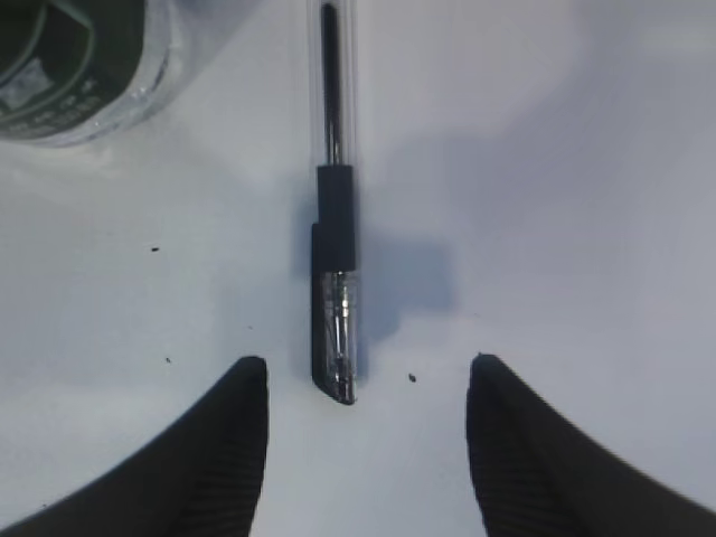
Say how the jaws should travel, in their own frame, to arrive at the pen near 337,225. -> left 0.8 cm, up 2.5 cm, forward 4.4 cm
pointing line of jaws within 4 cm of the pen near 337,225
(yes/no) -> yes
